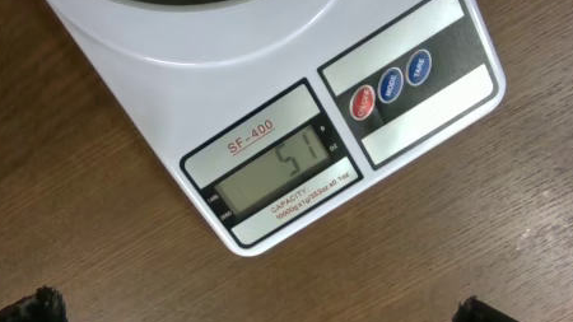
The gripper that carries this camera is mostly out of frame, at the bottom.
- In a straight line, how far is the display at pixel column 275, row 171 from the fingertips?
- 4.1 inches.
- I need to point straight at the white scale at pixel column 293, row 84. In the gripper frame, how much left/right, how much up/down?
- Right 0.5 inches, up 1.1 inches.
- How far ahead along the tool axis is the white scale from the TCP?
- 4.3 inches.
